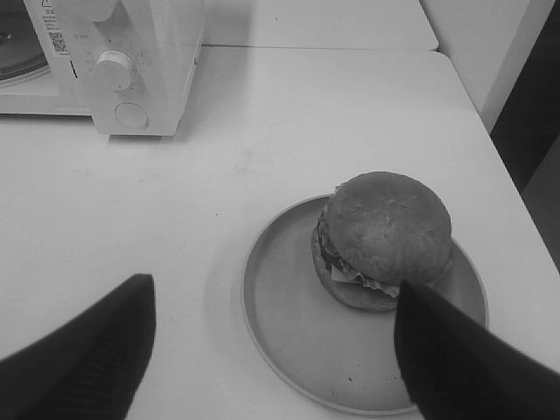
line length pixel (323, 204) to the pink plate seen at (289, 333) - 13 cm.
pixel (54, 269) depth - 40 cm.
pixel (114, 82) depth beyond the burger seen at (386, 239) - 13 cm.
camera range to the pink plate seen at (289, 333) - 35 cm.
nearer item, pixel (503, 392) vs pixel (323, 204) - Pixel (503, 392).
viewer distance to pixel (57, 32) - 42 cm.
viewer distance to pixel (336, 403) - 30 cm.
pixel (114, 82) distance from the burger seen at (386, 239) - 31 cm.
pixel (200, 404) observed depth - 32 cm.
